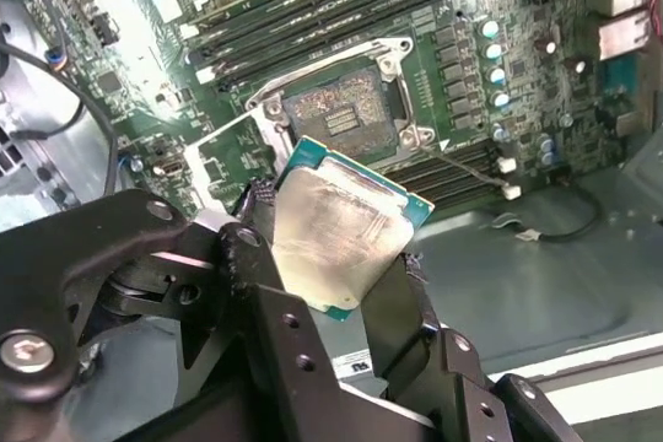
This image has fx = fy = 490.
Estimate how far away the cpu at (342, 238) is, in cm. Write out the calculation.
Real span ~ 4.1 cm
Endpoints: (273, 201), (389, 264)
Span in pixels = sqrt((389 - 273)**2 + (264 - 201)**2) = 132 px
Distance from the camera = focal length * real span / span in pixels = 490 * 4.1 / 132 = 15.2 cm
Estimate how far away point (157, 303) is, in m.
0.10
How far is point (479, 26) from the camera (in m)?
0.27
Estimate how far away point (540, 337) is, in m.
0.23
